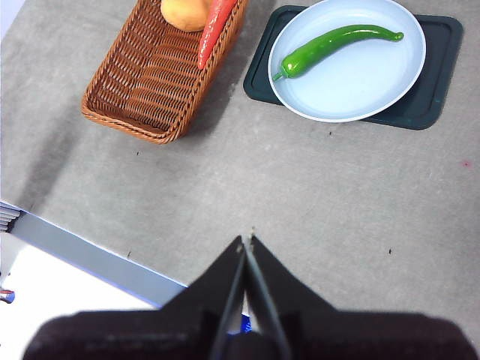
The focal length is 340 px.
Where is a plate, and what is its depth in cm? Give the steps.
Position in the image: (354, 84)
Endpoints: (268, 61), (424, 61)
Apparent size = 424 - 268 = 156 px
True size ≈ 19.5 cm
Depth = focal length × true size / apparent size = 340 × 19.5 / 156 = 42.5 cm
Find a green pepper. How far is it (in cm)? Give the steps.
Position in the image: (297, 63)
Endpoints: (280, 65), (384, 28)
Apparent size = √((384 - 280)² + (65 - 28)²) = 110 px
True size ≈ 14.1 cm
Depth = focal length × true size / apparent size = 340 × 14.1 / 110 = 43.6 cm
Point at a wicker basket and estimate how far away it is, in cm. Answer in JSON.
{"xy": [145, 91], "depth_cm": 56.2}
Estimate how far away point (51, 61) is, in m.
0.675
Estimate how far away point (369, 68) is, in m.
0.452
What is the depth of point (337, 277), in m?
0.391
